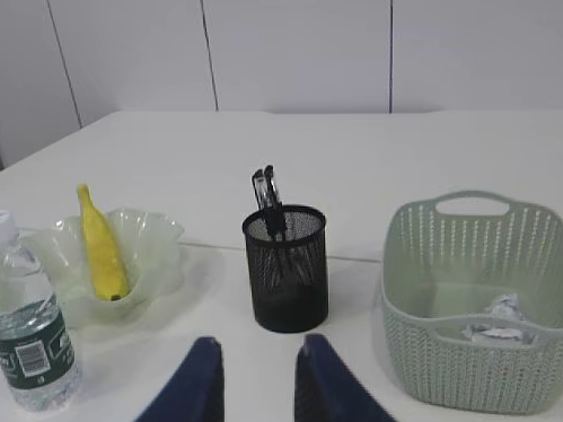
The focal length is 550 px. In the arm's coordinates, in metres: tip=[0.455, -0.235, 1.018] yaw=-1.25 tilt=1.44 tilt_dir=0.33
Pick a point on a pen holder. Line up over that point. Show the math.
Pen holder: at (287, 267)
Spot straight below the gripper: below the image
Error right in the image ≈ 0.019 m
Error up in the image ≈ 0.332 m
Image right, in the arm's axes = (cos(yaw), sin(yaw)) = (cos(-1.25), sin(-1.25)) = (0.315, -0.949)
Image up, in the arm's axes = (-sin(yaw), cos(yaw)) = (0.949, 0.315)
Move = error right · image right + error up · image up = 0.019 · (0.315, -0.949) + 0.332 · (0.949, 0.315) = (0.321, 0.087) m
Goal = tip + move = (0.455, -0.235) + (0.321, 0.087) = (0.776, -0.148) m
Distance to move = √(0.321² + 0.087²) = 0.333 m
Lined up already (within 0.02 m)? 0.333 ≥ 0.02, so no
